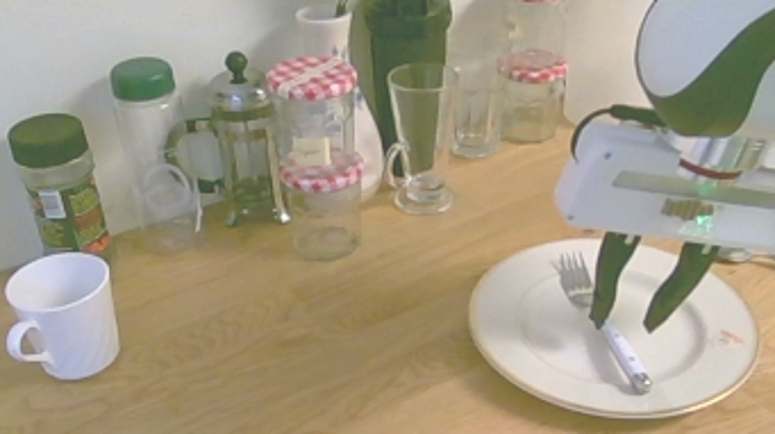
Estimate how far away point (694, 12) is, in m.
0.485
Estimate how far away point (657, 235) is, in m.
0.693
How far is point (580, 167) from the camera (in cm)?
65.3
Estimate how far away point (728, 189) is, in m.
0.677
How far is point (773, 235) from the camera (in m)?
0.704
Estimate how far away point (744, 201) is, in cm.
68.5
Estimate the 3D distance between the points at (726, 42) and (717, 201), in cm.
23.2
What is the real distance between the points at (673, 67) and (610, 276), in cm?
25.5
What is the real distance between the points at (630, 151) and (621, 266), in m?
0.108
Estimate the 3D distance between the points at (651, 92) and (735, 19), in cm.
6.5
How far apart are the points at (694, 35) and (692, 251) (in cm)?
26.3
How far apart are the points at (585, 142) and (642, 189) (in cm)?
5.9
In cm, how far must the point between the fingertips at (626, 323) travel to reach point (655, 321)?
2.5
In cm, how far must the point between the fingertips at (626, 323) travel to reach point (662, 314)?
3.2
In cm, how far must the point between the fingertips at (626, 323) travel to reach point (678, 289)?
5.5
